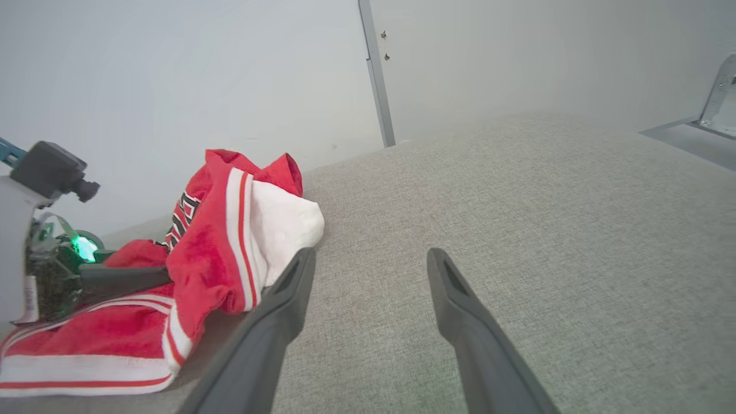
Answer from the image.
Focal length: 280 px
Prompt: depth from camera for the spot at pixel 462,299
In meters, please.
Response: Estimated at 0.08 m.

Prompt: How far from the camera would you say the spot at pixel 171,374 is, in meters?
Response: Roughly 0.15 m.

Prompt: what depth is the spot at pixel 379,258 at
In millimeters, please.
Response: Depth: 208 mm.

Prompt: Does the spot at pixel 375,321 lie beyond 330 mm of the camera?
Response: No.

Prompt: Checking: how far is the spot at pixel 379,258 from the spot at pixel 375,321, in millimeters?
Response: Just about 52 mm.

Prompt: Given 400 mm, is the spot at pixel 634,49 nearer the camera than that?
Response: No.

